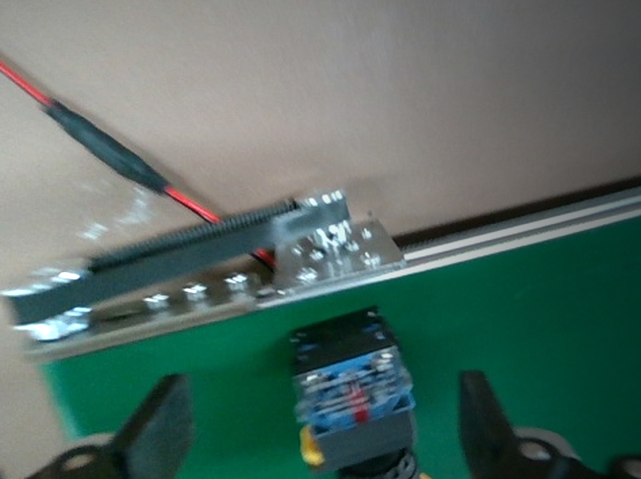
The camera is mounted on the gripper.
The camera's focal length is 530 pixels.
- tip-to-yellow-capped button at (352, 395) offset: 0.8 cm right; 0.1 cm down; 0.3 cm back
